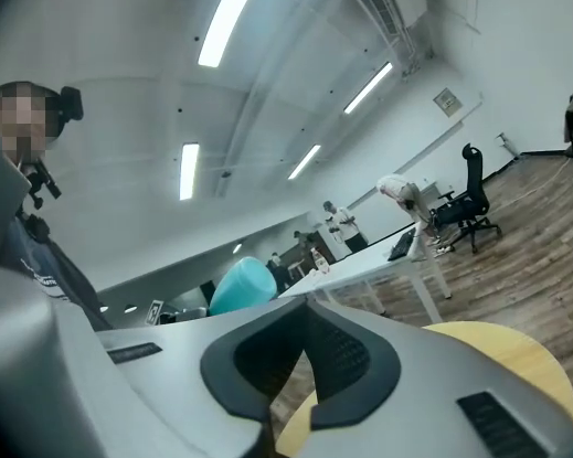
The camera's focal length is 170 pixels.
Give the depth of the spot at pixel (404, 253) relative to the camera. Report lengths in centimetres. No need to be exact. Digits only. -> 88
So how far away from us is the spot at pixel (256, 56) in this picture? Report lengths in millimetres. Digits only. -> 1835
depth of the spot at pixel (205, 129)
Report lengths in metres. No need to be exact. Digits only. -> 2.82
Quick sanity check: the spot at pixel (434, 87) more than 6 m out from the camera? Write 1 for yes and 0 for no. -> 0
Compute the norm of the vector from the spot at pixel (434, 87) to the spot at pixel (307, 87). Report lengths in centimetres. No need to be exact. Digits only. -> 333
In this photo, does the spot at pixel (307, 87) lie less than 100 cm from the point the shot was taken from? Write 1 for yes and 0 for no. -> 0
